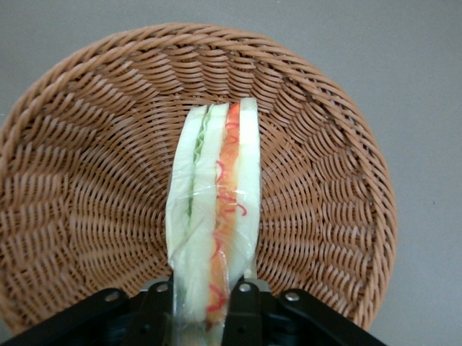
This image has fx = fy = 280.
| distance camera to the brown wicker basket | 23.0 cm |
